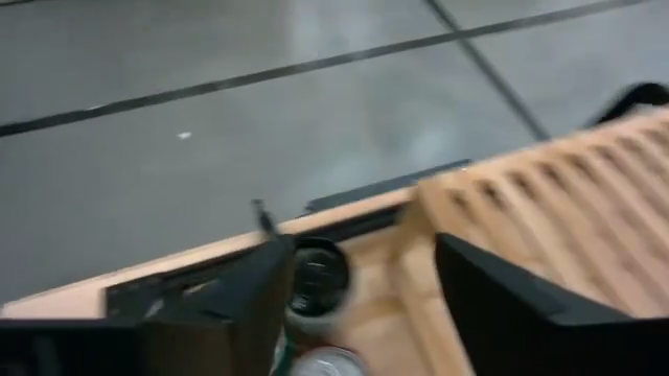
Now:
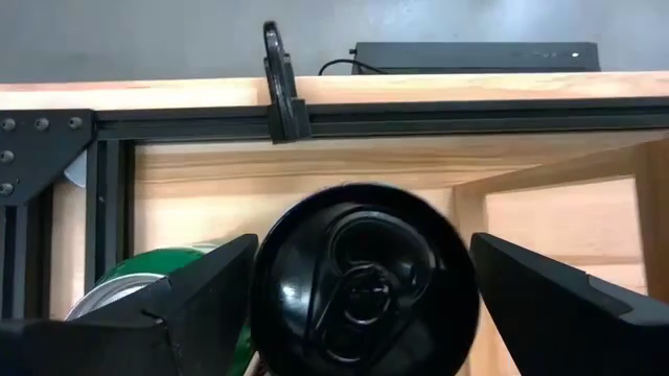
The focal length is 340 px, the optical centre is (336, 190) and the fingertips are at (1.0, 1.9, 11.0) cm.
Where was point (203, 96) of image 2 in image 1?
[224, 248]
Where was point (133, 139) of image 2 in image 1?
[186, 284]
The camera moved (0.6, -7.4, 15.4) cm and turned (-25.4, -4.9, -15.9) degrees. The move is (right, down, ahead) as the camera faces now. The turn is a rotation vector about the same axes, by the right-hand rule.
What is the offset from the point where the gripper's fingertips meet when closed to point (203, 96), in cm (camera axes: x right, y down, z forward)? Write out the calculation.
Match in image 1: (224, 248)
Lens distortion: small
With the camera's turn undone = (224, 248) rotated by (25.4, 4.9, 15.9) degrees = (261, 66)
Shift in x = 261 − 203 = 58 px
Pixels from centre = 261 − 336 = -75 px
Depth = (focal length × move right − pixels from centre × move ahead) ÷ shift = (340 × 0.6 − (-75) × 15.4) ÷ 58 = (204 − (-1155)) ÷ 58 = 1359 ÷ 58 = 23.4 cm
Right of the camera = (x − centre x) × depth ÷ focal length = (203 − 336) × 23.4 ÷ 340 = -9.2 cm
Down from the camera = (y − centre y) × depth ÷ focal length = (96 − 190) × 23.4 ÷ 340 = -6.5 cm
Offset = (right, down, depth) − fingertips = (-9.2, -6.5, 23.4) − (1.0, 1.9, 11.0) = (-10.2, -8.4, 12.4) cm
Between the fingers? no
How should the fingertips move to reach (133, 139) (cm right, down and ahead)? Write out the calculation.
Match in image 1: (186, 284)
Lens distortion: small
With the camera's turn undone = (186, 284) rotated by (25.4, 4.9, 15.9) degrees = (221, 92)
Shift in x = 221 − 133 = 88 px
Pixels from centre = 221 − 336 = -115 px
Depth = (focal length × move right − pixels from centre × move ahead) ÷ shift = (340 × 0.6 − (-115) × 15.4) ÷ 88 = (204 − (-1771)) ÷ 88 = 1975 ÷ 88 = 22.4 cm
Right of the camera = (x − centre x) × depth ÷ focal length = (133 − 336) × 22.4 ÷ 340 = -13.4 cm
Down from the camera = (y − centre y) × depth ÷ focal length = (139 − 190) × 22.4 ÷ 340 = -3.4 cm
Offset = (right, down, depth) − fingertips = (-13.4, -3.4, 22.4) − (1.0, 1.9, 11.0) = (-14.4, -5.3, 11.4) cm
Between the fingers? no
